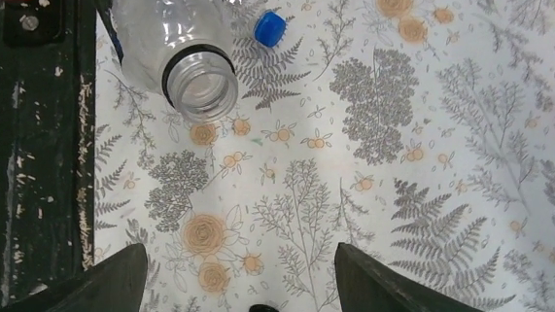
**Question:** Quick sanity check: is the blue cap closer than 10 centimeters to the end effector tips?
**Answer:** nope

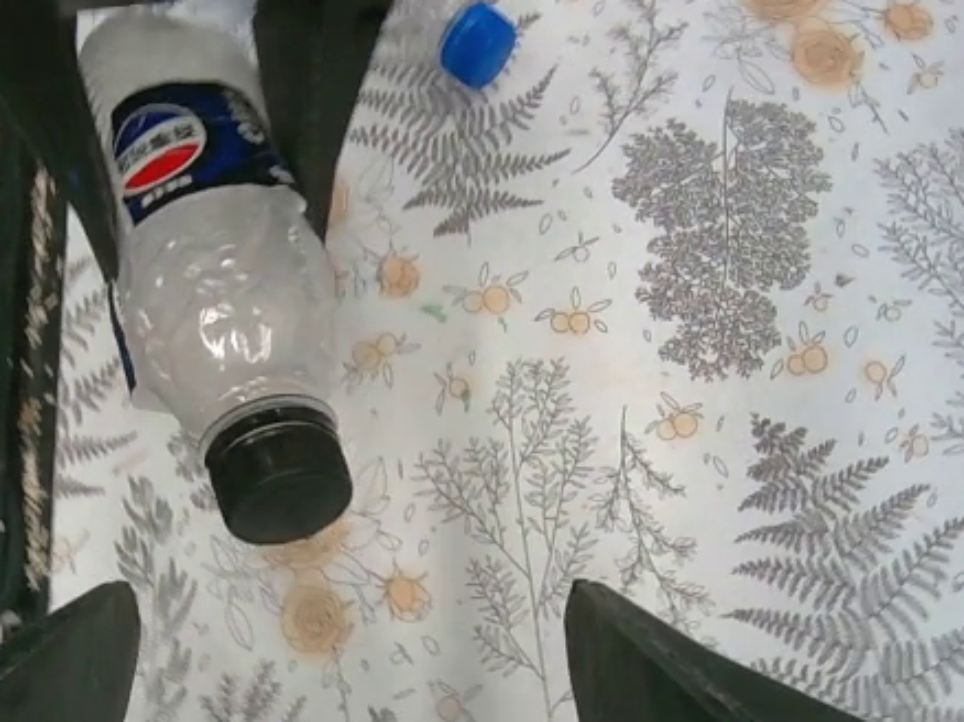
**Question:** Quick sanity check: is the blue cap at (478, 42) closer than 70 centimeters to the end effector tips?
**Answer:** yep

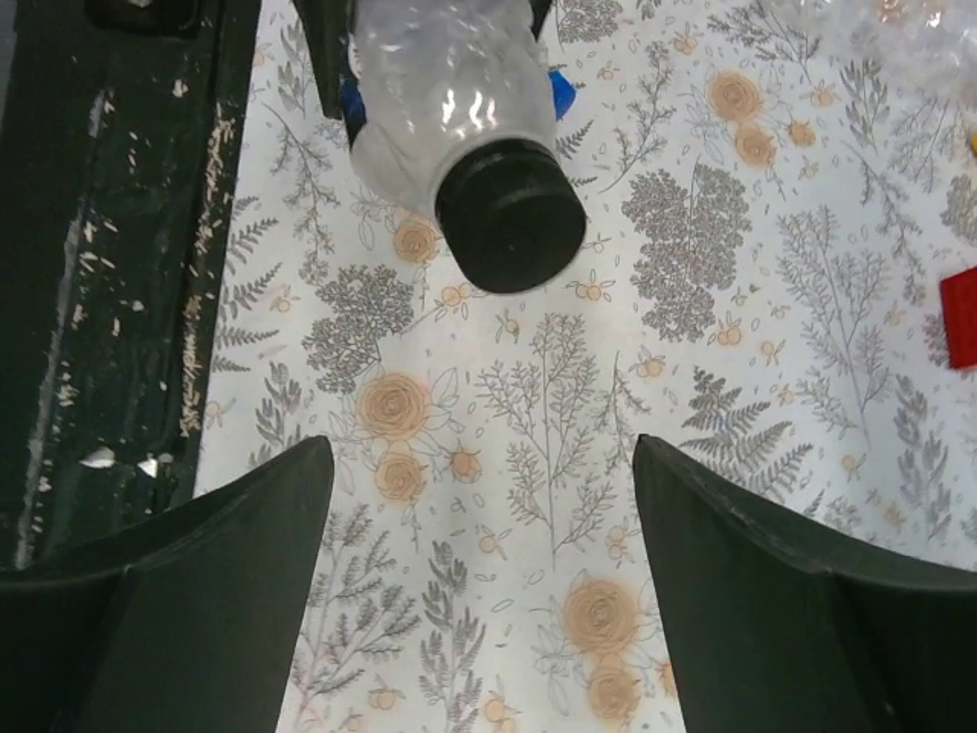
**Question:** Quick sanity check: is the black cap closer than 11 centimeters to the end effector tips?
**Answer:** yep

